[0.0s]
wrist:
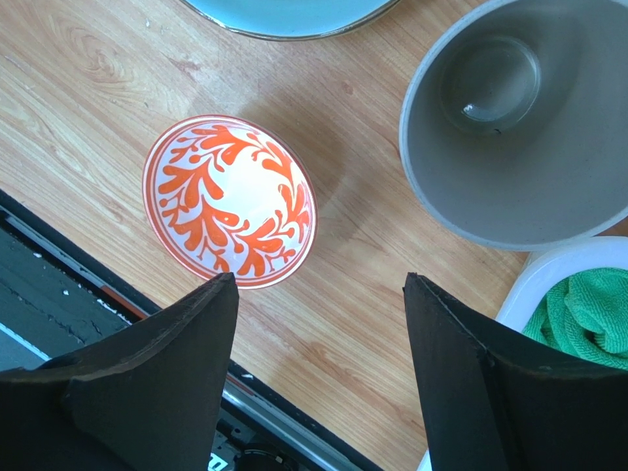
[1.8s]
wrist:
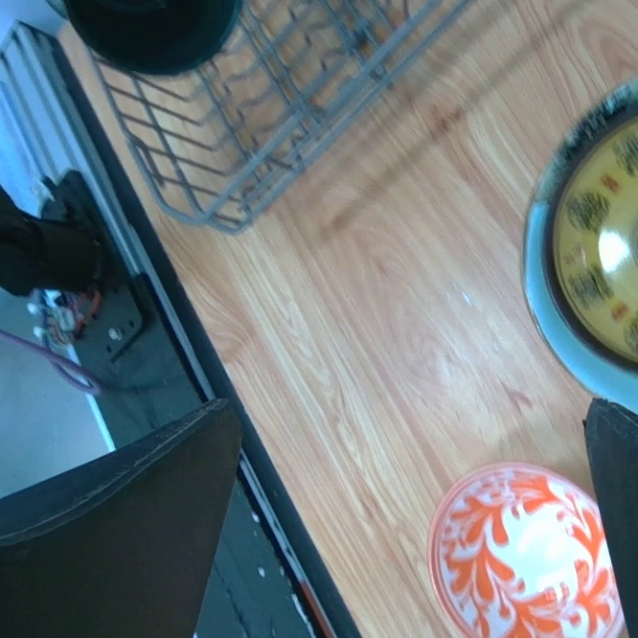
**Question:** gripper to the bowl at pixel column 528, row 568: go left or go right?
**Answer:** right

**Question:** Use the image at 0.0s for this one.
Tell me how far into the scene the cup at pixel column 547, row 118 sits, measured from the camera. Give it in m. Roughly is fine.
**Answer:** approximately 0.23 m

